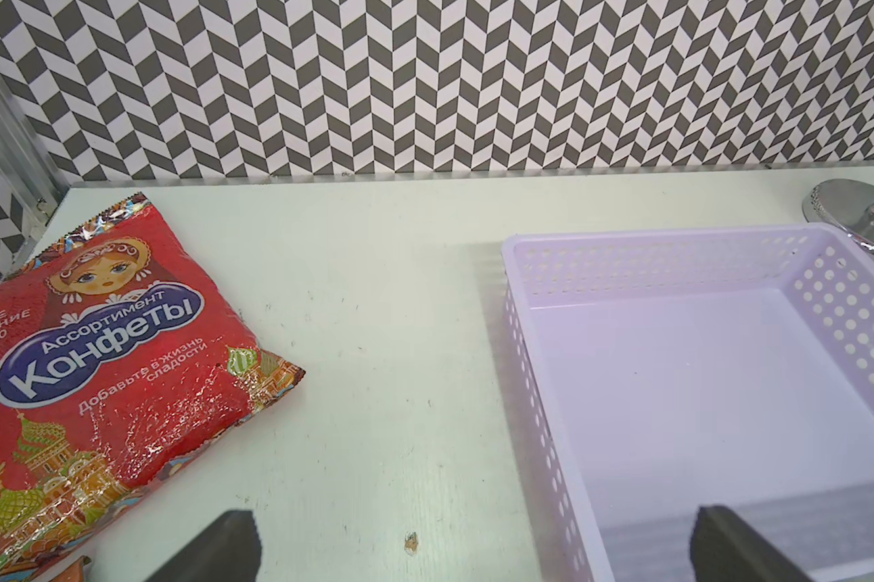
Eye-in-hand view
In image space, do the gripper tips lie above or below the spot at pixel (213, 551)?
In the image, the gripper tips are above the spot at pixel (213, 551).
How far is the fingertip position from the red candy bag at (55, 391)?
345 mm in a straight line.
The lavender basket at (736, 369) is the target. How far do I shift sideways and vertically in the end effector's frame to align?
It's 259 mm right and 184 mm down.
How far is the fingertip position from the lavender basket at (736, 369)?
419 mm in a straight line.
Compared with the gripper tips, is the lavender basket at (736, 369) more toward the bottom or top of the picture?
The lavender basket at (736, 369) is nearer the top of the picture than the gripper tips.
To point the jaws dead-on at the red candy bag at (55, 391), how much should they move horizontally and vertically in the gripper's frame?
Go 271 mm left and 123 mm down.
